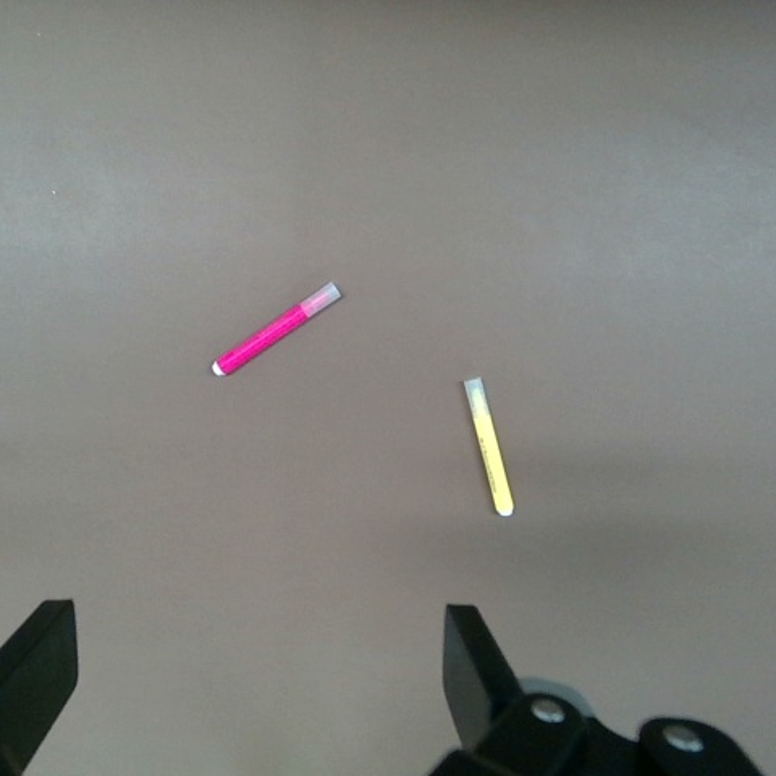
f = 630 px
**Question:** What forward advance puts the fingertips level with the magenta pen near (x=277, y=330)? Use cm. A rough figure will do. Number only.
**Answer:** 42

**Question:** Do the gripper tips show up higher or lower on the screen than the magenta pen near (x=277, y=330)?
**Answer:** lower

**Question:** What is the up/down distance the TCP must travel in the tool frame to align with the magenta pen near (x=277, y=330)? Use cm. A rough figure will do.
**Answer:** up 7

